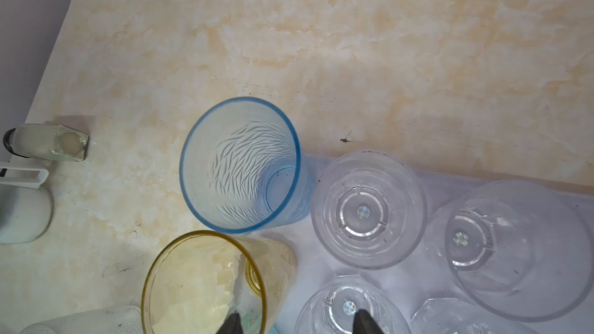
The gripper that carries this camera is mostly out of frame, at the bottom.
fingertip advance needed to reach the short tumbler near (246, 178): 157 mm.
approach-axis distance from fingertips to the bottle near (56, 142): 263 mm.
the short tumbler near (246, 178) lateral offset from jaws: 48 mm left.
